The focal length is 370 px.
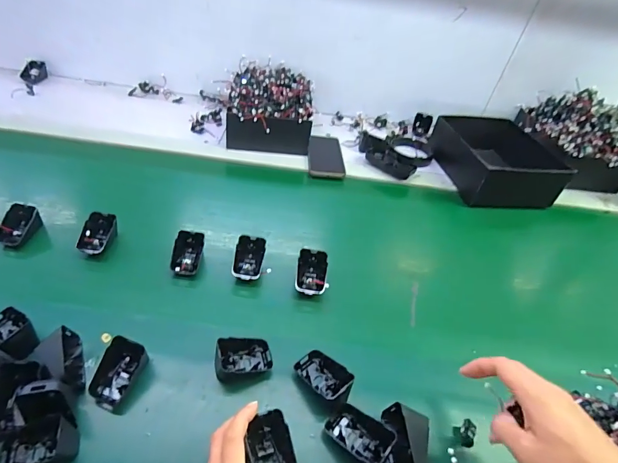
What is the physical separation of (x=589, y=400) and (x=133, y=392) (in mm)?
535

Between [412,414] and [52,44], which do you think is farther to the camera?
[52,44]

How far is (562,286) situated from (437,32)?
0.709 m

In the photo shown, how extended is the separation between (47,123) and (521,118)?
3.756ft

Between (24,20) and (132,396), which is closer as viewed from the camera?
(132,396)

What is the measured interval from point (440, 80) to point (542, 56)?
0.737 ft

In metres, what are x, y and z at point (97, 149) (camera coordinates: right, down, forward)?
(-0.570, -0.223, 0.957)

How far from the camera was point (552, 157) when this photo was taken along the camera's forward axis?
83.0cm

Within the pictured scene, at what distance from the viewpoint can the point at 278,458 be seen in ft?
1.235

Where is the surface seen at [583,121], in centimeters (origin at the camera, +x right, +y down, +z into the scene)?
(58.7, -23.9, 86.4)

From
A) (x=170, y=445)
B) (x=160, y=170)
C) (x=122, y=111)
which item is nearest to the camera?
(x=170, y=445)

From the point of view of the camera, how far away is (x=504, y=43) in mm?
904

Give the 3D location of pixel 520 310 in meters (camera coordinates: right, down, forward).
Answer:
(0.570, 0.215, 1.077)

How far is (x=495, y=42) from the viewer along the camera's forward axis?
90.1 centimetres

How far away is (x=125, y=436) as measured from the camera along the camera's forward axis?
384mm

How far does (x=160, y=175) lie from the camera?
1.011 metres

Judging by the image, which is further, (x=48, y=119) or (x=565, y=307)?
(x=565, y=307)

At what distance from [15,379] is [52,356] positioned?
0.043 meters

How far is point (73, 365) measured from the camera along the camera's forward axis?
42.6 cm

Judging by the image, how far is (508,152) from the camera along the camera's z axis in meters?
0.915

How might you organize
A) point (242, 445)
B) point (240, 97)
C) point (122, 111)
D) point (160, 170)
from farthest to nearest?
point (160, 170) → point (122, 111) → point (240, 97) → point (242, 445)

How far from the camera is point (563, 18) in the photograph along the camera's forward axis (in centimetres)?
87.3

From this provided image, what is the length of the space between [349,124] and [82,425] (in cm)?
83.4
